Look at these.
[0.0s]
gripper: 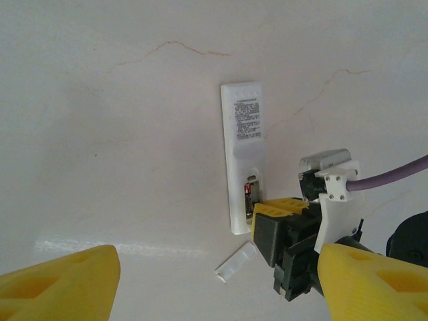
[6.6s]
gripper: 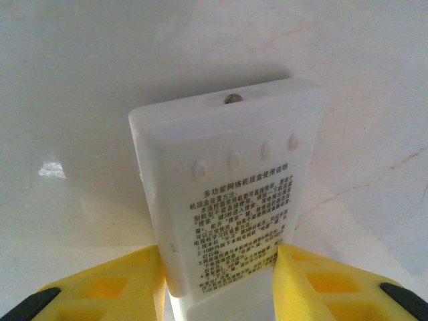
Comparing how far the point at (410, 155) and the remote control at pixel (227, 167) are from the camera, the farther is the point at (410, 155).
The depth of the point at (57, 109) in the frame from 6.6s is 6.6cm.
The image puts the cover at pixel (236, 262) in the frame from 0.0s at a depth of 35.0cm.
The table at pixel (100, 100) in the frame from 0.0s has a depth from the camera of 24.0cm.
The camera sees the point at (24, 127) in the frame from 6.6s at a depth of 6.6cm.
